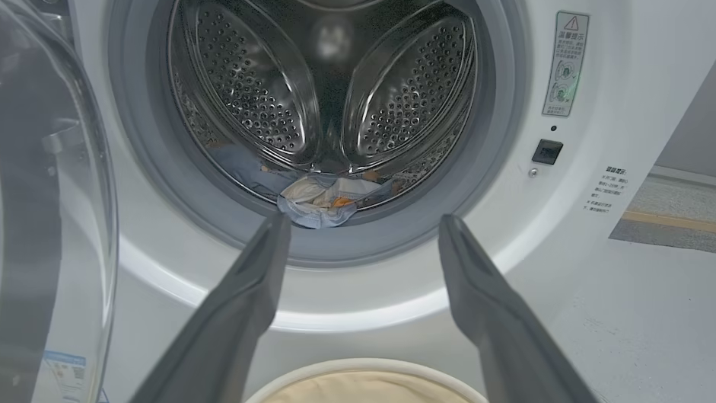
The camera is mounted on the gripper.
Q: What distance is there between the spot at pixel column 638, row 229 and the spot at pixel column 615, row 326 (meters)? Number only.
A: 0.505
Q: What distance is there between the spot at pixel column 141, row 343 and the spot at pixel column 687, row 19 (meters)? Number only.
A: 0.595
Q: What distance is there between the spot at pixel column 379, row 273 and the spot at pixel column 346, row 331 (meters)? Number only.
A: 0.078
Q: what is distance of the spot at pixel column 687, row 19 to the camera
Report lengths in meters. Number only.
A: 0.250
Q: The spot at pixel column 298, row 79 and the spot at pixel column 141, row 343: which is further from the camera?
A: spot at pixel column 298, row 79
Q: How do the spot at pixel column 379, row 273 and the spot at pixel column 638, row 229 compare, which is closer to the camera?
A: spot at pixel column 379, row 273
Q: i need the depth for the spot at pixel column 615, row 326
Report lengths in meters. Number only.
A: 0.847
